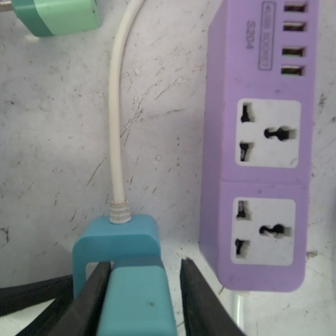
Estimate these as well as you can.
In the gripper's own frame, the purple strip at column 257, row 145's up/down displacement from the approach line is 4.9 centimetres up.
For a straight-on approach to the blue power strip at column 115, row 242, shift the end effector 1.4 centimetres to the left and 0.6 centimetres up.
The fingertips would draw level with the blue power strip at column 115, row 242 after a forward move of 1.2 centimetres.
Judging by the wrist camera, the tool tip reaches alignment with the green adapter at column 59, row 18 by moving up.
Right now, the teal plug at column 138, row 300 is 2.5 centimetres from the gripper tips.
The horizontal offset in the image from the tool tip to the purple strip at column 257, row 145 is 6.2 centimetres to the right.
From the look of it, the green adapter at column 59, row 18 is 11.3 centimetres from the camera.
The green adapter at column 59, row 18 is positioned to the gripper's left.
